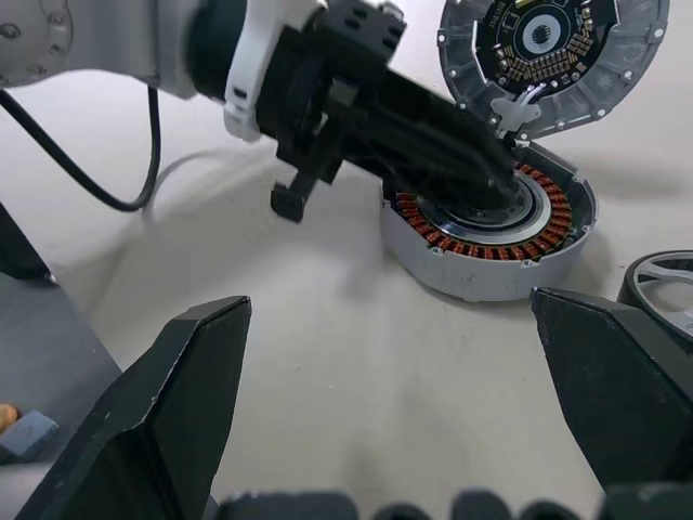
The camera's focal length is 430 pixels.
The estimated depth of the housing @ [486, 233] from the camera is 0.18 m.
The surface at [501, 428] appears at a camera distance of 0.14 m.
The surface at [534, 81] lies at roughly 0.20 m from the camera.
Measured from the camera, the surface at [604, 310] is 0.08 m away.
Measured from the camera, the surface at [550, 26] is 0.19 m away.
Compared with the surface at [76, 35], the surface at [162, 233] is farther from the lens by 0.06 m.
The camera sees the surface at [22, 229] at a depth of 0.23 m.
